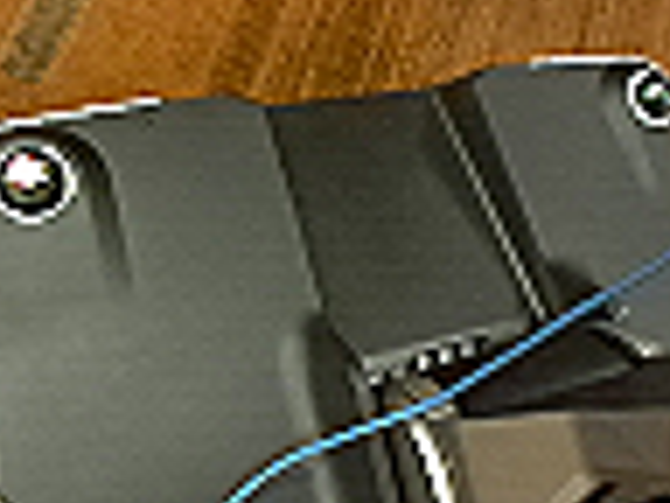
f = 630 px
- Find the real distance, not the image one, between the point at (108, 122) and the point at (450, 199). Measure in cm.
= 27.8
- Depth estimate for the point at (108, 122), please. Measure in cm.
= 45.0
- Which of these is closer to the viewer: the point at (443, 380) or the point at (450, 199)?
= point at (443, 380)
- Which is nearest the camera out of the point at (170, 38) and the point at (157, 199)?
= point at (157, 199)
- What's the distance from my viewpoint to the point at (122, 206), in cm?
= 43.5
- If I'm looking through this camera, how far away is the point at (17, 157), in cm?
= 41.2
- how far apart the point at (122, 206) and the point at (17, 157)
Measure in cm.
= 7.1
